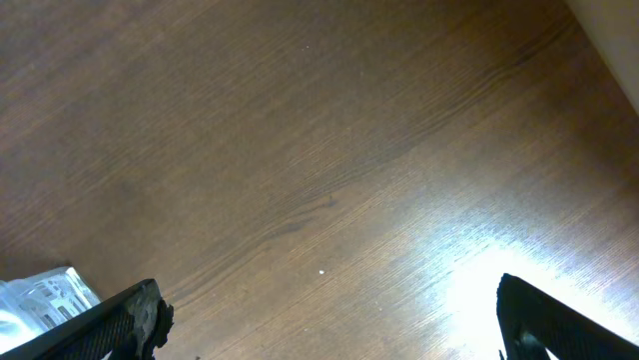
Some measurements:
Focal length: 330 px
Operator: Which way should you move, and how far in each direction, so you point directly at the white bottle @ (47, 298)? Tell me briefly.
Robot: Just 27.7 centimetres left and 17.7 centimetres down.
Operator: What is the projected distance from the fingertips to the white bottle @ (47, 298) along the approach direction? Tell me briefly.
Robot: Around 17.4 centimetres to go.
